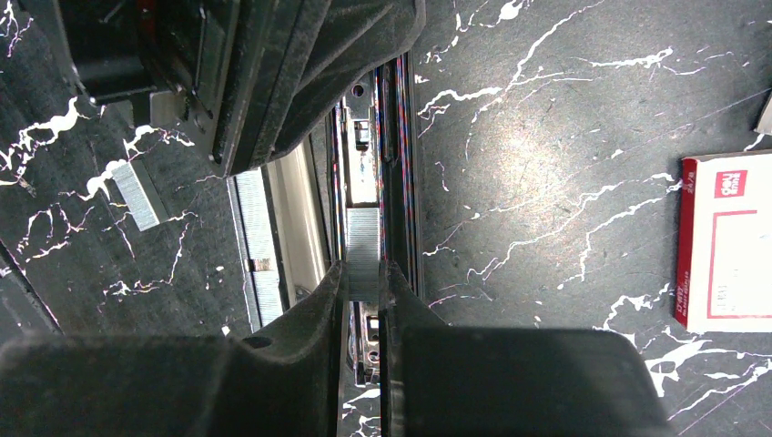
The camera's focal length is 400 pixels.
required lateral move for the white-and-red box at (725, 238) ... right
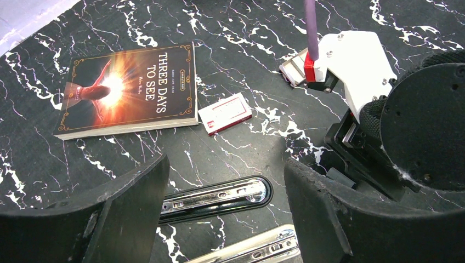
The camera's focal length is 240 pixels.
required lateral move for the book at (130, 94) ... left
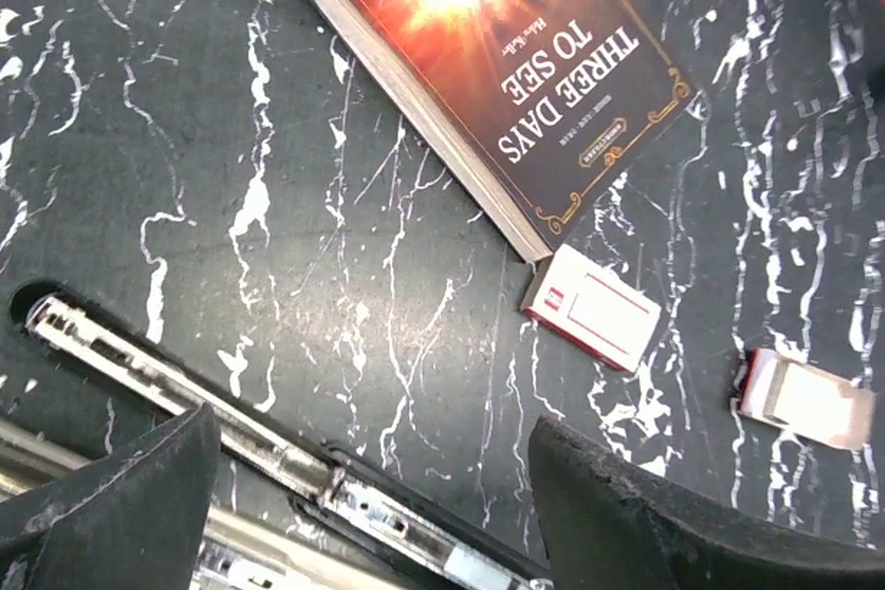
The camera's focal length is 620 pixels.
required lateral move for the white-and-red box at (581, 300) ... right
